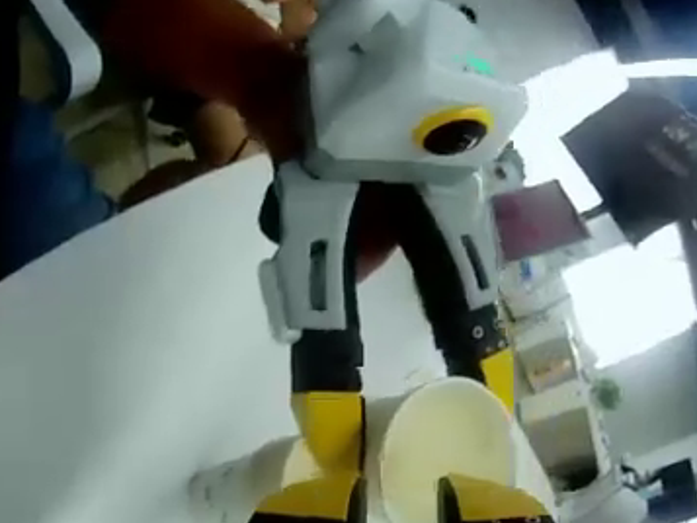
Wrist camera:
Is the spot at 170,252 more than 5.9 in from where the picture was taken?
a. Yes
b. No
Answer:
a
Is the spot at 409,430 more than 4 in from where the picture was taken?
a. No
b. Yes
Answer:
b
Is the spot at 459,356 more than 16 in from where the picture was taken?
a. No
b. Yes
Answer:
a
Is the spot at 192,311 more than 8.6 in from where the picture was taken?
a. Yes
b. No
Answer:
a
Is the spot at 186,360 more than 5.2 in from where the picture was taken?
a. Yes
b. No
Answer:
a
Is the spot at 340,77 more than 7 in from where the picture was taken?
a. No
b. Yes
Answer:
a
